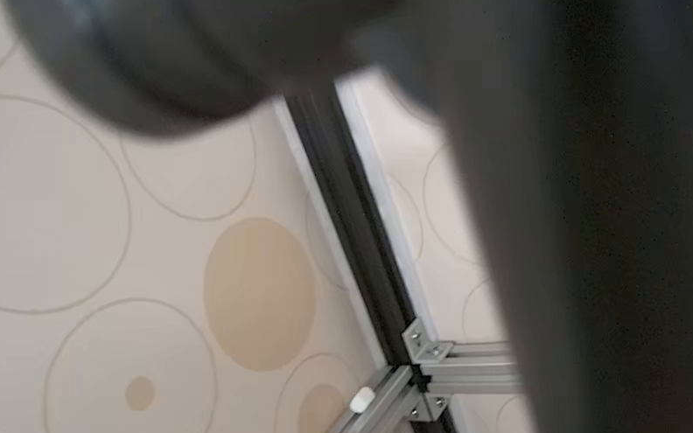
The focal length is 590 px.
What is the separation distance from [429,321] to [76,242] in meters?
0.287

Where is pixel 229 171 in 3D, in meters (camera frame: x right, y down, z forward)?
(-0.077, -0.027, 0.437)

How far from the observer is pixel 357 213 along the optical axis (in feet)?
1.589

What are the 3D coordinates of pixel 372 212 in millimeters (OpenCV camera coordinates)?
(25, -2, 491)

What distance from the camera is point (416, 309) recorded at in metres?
0.519

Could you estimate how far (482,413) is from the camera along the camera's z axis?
0.526m

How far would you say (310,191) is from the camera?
0.490m

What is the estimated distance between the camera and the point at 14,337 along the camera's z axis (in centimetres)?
31.7

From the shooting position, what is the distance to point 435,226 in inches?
18.80

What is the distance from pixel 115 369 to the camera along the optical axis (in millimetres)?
352

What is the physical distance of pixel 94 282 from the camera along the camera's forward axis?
35.2 centimetres

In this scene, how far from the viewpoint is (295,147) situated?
0.481m

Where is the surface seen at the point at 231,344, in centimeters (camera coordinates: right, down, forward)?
(-7.5, 8.4, 41.5)
